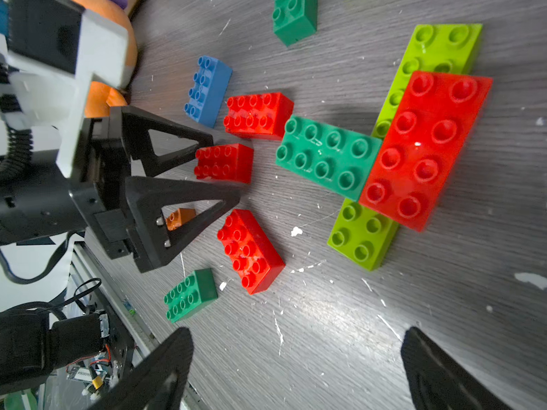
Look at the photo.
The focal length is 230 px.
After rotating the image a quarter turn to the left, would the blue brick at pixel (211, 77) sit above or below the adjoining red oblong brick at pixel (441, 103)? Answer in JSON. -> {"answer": "below"}
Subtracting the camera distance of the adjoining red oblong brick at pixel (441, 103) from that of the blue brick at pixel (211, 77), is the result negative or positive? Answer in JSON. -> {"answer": "positive"}
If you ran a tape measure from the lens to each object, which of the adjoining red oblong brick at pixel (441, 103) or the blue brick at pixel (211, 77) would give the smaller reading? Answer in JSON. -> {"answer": "the adjoining red oblong brick"}
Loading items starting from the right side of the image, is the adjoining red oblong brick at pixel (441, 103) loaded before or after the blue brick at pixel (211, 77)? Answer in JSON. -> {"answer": "before"}
